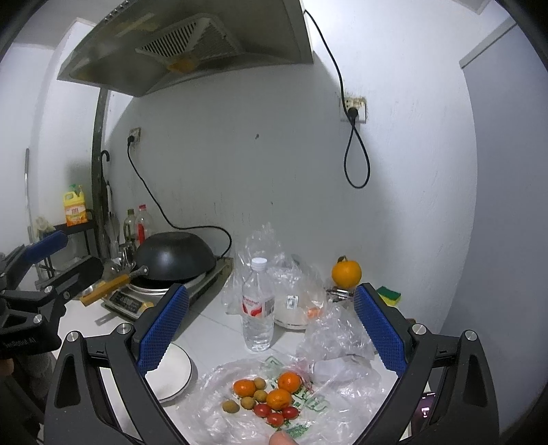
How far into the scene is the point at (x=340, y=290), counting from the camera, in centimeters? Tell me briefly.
The range from the camera to the point at (x=340, y=290) is 62 centimeters.
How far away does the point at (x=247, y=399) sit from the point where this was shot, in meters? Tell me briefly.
The point at (x=247, y=399) has a depth from the camera of 0.27 meters.
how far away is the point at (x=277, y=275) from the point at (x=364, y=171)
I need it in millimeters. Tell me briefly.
Straight-line distance, the point at (x=364, y=171) to the point at (x=277, y=275): 433 millimeters.
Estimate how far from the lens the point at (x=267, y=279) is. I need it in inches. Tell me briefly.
The estimated depth of the point at (x=267, y=279) from the camera is 16 inches.
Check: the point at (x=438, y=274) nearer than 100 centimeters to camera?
yes
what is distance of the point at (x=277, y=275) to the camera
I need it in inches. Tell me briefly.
The z-distance from the camera to the point at (x=277, y=275) is 21 inches.
